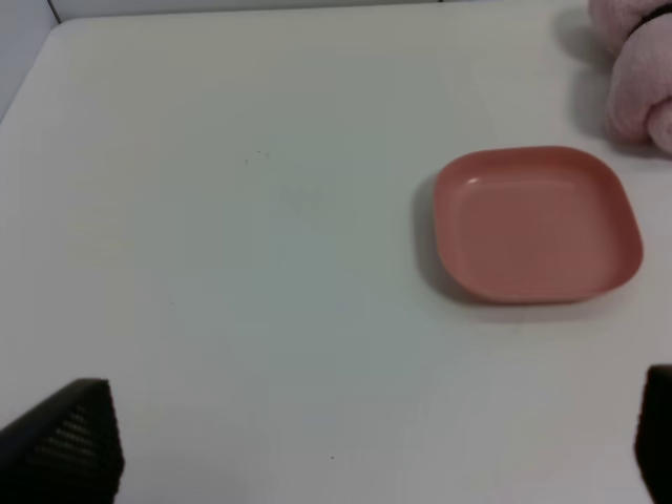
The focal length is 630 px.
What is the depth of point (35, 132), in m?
0.560
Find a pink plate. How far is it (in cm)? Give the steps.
Position in the image: (536, 223)
Edges: (436, 232), (634, 219)
Span in the image = sqrt((634 - 436)**2 + (232 - 219)**2) = 198 px
True span ~ 13.3 cm
Distance from the camera = focal length * true span / span in the image = 630 * 13.3 / 198 = 42.3 cm
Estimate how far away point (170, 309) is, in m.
0.432
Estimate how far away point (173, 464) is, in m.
0.364
